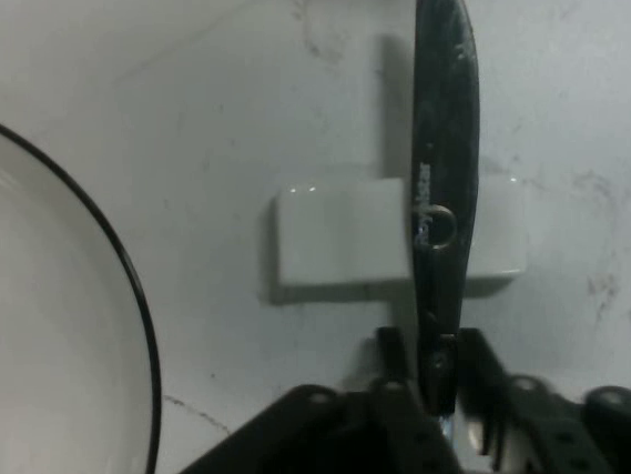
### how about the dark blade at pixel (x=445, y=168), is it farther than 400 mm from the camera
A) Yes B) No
B

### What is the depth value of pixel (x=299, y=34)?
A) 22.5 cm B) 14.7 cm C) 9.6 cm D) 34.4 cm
A

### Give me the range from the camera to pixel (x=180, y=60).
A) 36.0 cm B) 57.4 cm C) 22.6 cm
C

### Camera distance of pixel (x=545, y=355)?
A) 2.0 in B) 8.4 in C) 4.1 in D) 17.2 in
B

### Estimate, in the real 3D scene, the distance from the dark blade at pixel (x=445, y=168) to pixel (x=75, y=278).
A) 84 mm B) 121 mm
B

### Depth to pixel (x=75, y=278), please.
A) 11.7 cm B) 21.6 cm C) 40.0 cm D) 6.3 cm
B

